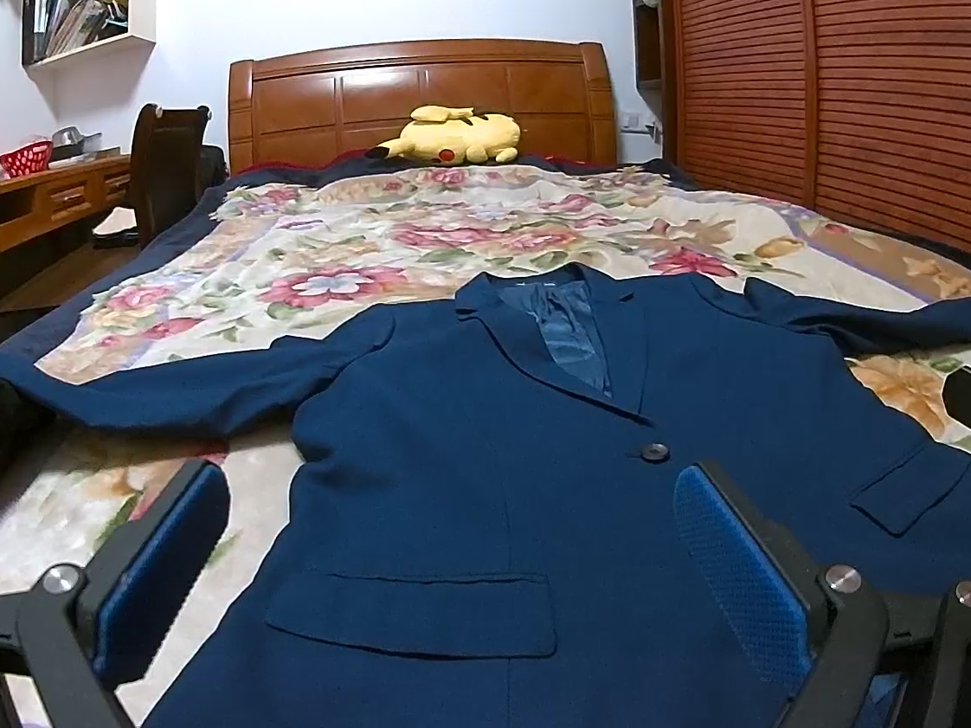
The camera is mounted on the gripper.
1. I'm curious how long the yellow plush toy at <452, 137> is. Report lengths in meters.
0.402
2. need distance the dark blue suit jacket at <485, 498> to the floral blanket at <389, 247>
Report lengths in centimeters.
69.1
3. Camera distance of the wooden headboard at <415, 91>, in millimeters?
1822
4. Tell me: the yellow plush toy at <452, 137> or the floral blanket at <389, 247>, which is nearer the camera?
floral blanket
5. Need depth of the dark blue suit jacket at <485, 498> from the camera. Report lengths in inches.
11.4
